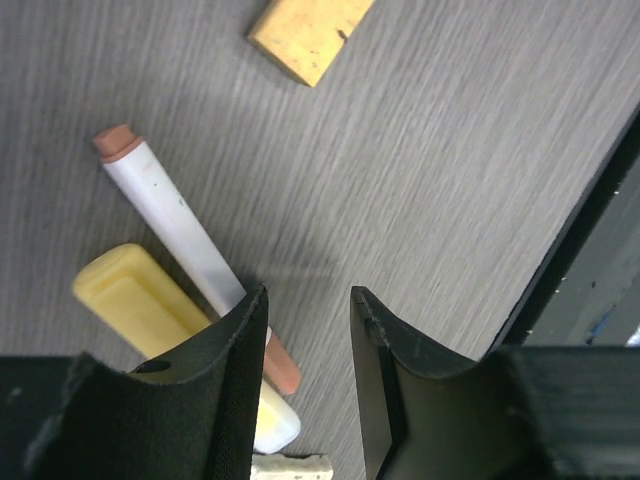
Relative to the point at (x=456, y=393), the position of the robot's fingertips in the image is higher.
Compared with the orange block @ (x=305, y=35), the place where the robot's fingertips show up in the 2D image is lower.
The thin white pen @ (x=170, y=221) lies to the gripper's left.
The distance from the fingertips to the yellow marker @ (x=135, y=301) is 0.061 m.
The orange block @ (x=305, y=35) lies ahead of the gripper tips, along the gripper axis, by 0.031 m.
